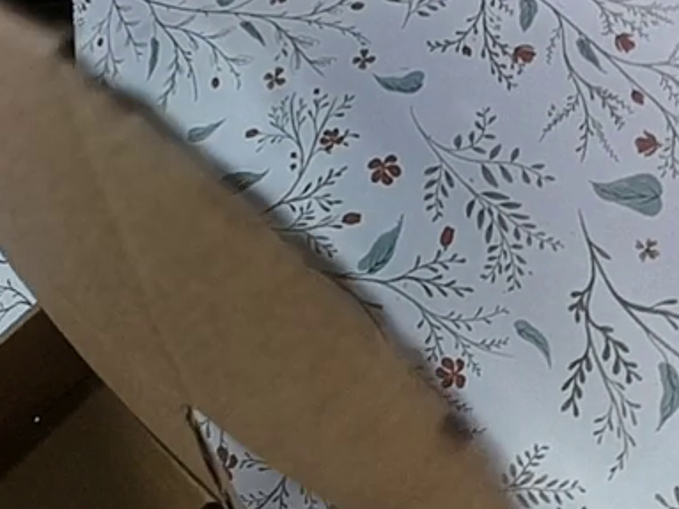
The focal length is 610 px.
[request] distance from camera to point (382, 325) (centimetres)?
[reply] The depth is 28.0 centimetres.
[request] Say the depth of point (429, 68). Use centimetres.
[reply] It's about 30.5 centimetres away.
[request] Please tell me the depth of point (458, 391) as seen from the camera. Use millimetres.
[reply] Estimated at 260 millimetres.
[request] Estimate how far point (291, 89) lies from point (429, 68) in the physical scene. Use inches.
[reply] I'd say 3.2 inches.
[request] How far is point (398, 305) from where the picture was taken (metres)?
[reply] Point (398, 305) sits about 0.280 metres away.
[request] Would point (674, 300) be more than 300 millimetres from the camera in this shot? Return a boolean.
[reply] false
